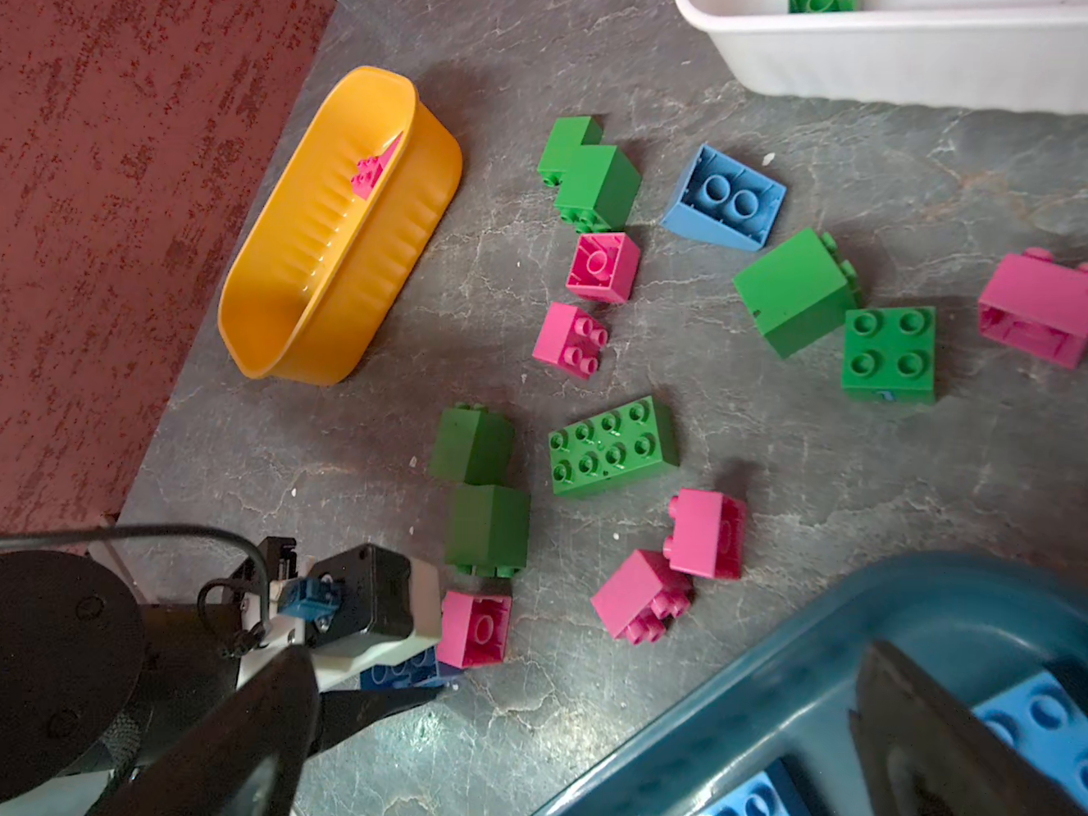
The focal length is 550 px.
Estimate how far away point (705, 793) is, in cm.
22.0
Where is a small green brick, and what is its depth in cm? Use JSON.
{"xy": [611, 449], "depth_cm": 26.9}
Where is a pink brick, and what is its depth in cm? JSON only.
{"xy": [1042, 302], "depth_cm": 18.3}
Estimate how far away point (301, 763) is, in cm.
9.2
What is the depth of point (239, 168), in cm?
73.0
